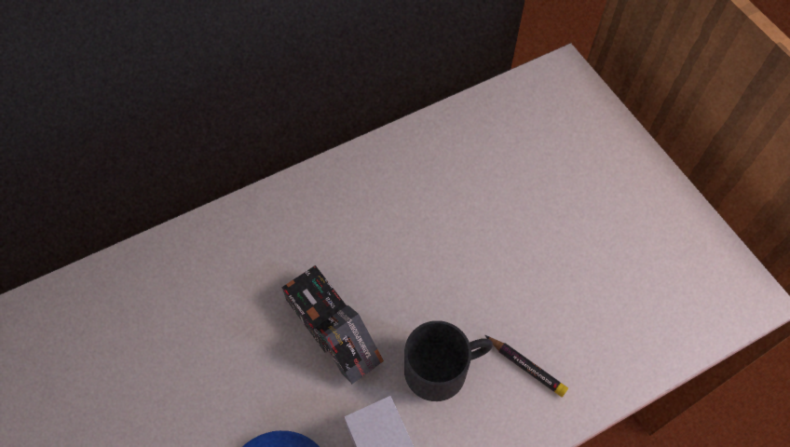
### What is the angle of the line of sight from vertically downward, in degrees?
approx. 28 deg

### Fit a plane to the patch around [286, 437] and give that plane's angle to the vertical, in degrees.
approx. 60 deg

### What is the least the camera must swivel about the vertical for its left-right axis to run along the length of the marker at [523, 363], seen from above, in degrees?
approx. 38 deg

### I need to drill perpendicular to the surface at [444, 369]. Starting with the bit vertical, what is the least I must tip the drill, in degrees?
approx. 0 deg

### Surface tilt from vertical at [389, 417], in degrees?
approx. 90 deg

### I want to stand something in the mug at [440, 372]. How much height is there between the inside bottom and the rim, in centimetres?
approx. 6.9 cm

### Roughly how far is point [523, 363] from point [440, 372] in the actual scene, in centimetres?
approx. 10.4 cm

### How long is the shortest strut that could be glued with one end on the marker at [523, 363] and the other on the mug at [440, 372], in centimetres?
approx. 2.0 cm

